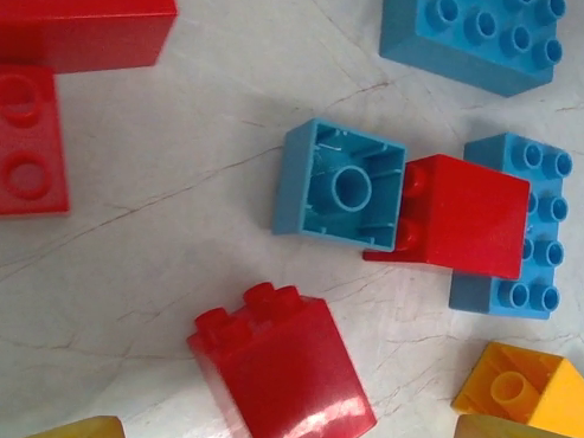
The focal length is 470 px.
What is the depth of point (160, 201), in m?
0.130
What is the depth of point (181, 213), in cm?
13.3
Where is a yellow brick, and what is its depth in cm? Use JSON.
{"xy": [534, 388], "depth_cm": 15.7}
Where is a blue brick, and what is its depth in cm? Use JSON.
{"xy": [485, 33], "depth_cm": 15.2}
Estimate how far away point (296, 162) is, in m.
0.130
